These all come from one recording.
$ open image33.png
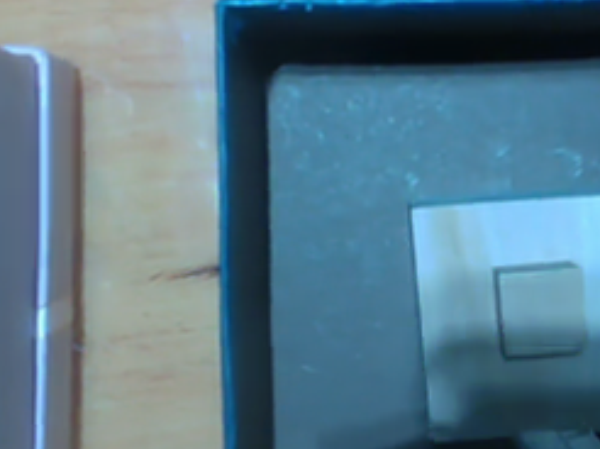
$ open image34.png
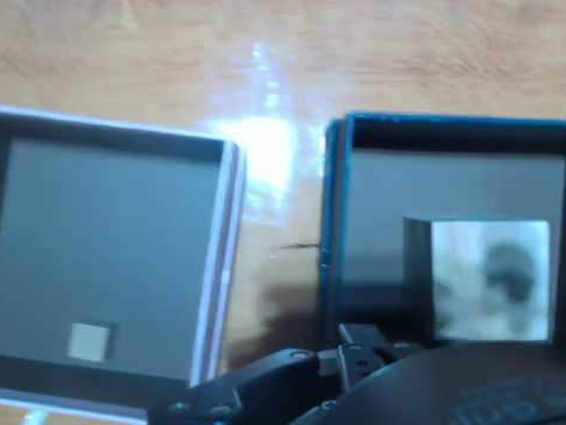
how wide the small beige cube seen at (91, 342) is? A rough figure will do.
Approximately 0.02 metres.
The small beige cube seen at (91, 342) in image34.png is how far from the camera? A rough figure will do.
Approximately 0.31 metres.
